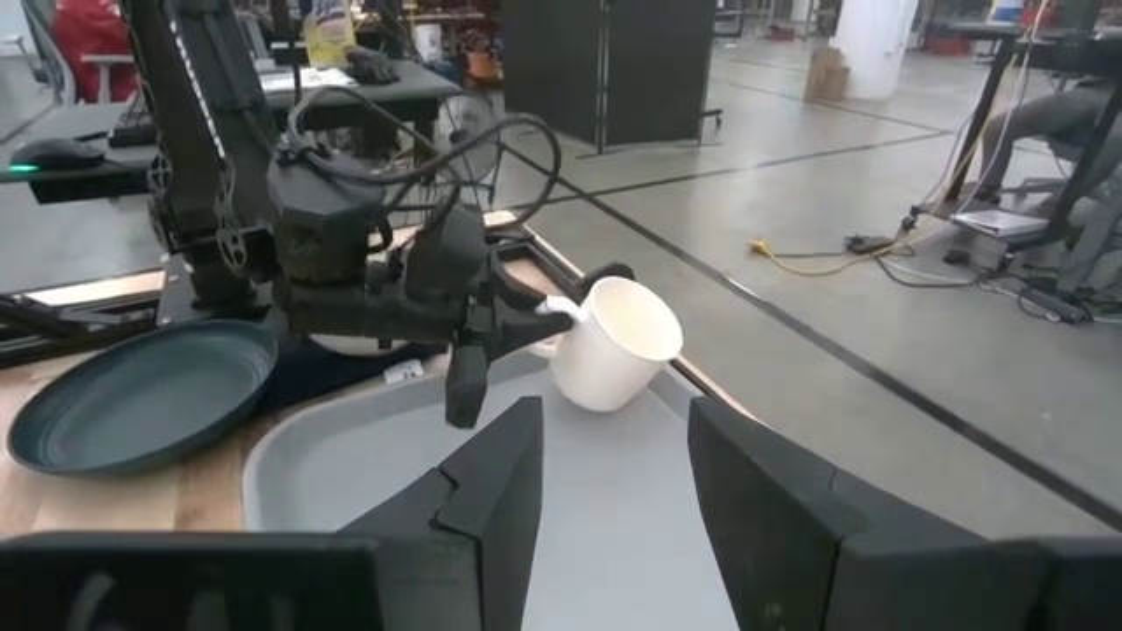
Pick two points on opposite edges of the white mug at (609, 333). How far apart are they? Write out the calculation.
True size ≈ 9.9 cm
Opposite edges: (592, 285), (632, 397)
Size in the image = √((632 - 592)² + (397 - 285)²) = 119 px
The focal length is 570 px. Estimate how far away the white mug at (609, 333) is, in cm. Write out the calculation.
Distance = focal length × true size / size in the image = 570 × 9.9 / 119 = 47.4 cm
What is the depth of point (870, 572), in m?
0.054
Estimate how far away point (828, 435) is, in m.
1.720
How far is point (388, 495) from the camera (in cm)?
42.0
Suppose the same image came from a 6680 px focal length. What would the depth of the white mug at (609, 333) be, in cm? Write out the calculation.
Distance = focal length × true size / size in the image = 6680 × 9.9 / 119 = 555.7 cm
